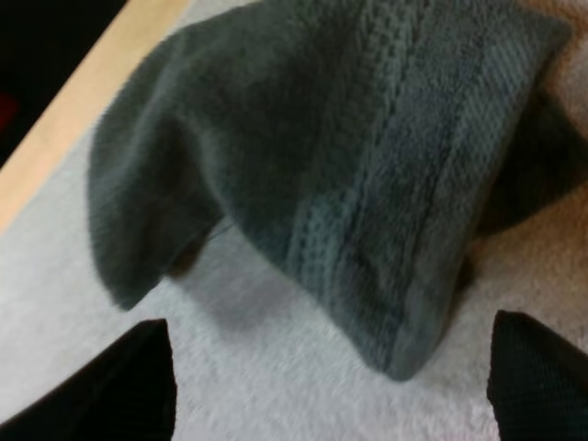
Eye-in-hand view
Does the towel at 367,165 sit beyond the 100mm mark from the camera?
Yes
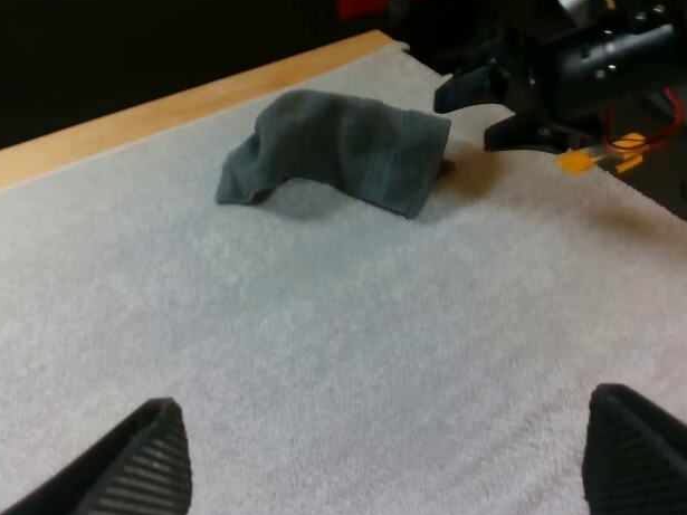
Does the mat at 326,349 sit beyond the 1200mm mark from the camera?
No
